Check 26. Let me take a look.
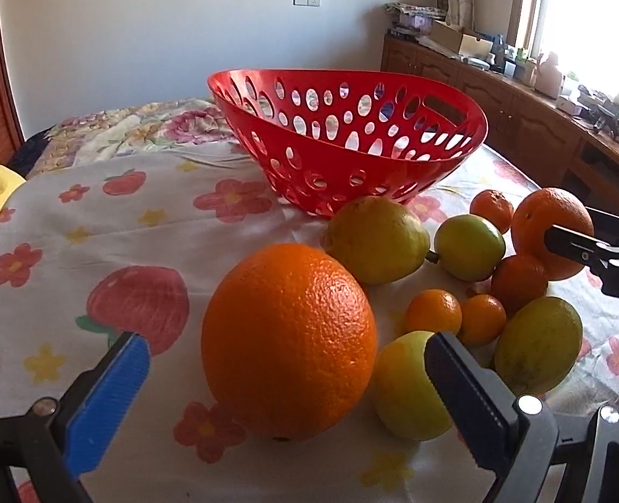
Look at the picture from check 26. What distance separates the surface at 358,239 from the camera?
Approximately 19.5 centimetres.
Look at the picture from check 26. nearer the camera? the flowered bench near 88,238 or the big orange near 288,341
The big orange.
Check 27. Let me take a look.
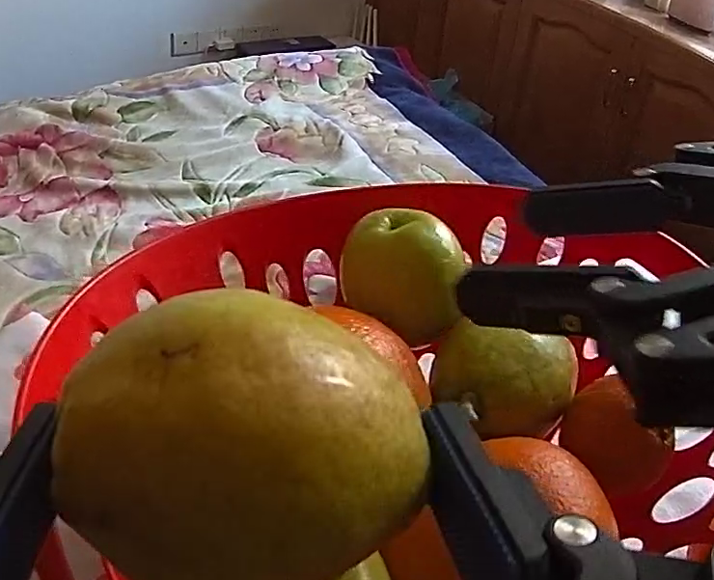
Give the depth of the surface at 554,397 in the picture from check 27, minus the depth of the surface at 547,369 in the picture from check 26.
5.9 centimetres.
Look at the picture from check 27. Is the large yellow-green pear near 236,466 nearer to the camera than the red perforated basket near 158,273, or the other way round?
The large yellow-green pear.
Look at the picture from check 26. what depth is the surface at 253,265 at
Approximately 13.5 centimetres.
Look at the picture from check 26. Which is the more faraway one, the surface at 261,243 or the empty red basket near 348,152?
The surface at 261,243.
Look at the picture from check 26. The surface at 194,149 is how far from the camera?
Approximately 35.6 centimetres.
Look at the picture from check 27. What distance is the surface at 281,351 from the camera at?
Approximately 9.1 centimetres.
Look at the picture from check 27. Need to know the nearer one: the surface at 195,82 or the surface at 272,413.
The surface at 272,413.
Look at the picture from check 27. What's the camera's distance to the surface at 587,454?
Approximately 18.8 centimetres.
